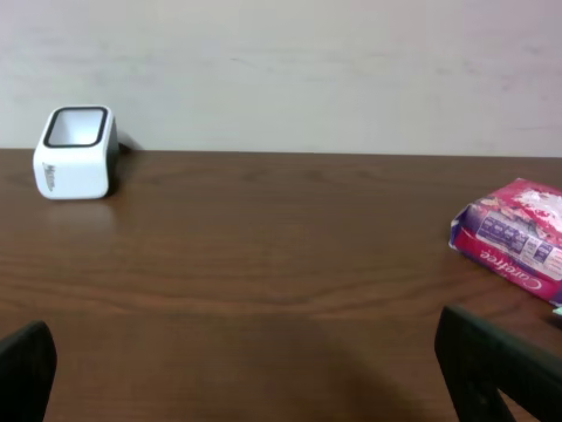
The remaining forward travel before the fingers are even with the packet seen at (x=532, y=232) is 0.224 m.
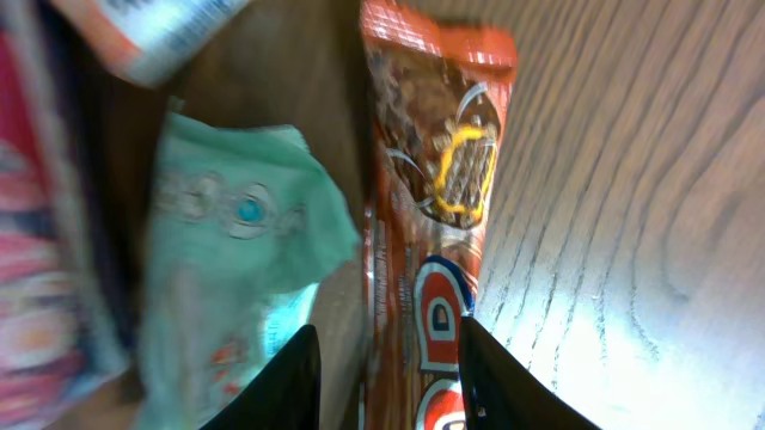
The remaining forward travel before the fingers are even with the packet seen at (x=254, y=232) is 0.014 m.
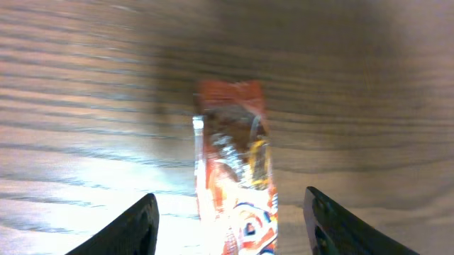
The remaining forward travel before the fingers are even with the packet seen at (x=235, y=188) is 0.031 m.
